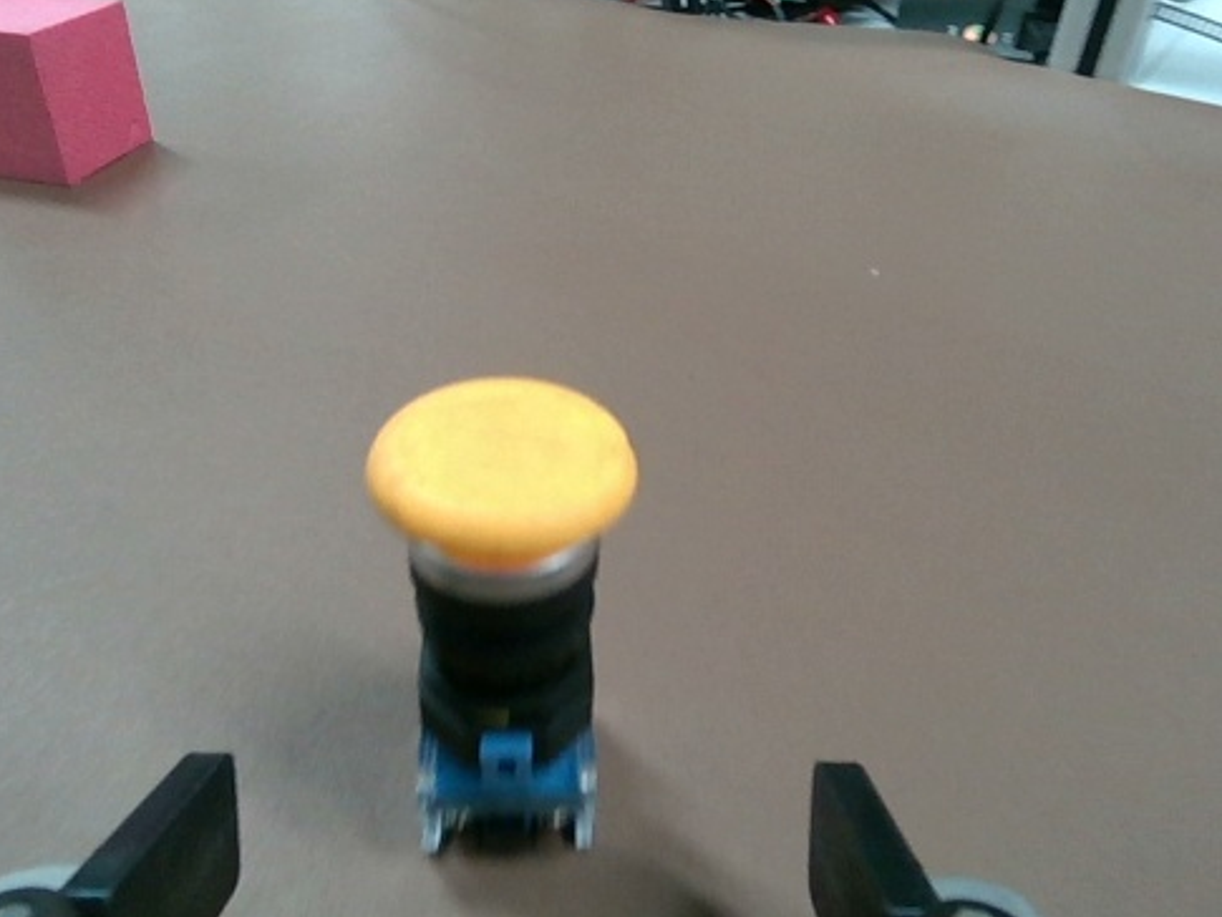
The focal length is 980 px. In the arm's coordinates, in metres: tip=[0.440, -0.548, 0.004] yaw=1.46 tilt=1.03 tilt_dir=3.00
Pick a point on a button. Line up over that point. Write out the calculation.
Button: pixel (502, 613)
Where the gripper would land: (526, 815)
Error right in the image ≈ -0.003 m
Error up in the image ≈ 0.001 m
Image right, in the arm's axes = (cos(yaw), sin(yaw)) = (cos(1.46), sin(1.46)) = (0.111, 0.994)
Image up, in the arm's axes = (-sin(yaw), cos(yaw)) = (-0.994, 0.111)
Move = error right * image right + error up * image up = -0.003 * (0.111, 0.994) + 0.001 * (-0.994, 0.111) = (-0.001, -0.003) m
New position = tip + move = (0.440, -0.548) + (-0.001, -0.003) = (0.439, -0.551) m
Distance to move = sqrt((-0.001)^2 + (-0.003)^2) = 0.003 m
Lined up before the move (within 0.02 m)? 0.003 < 0.02, so yes
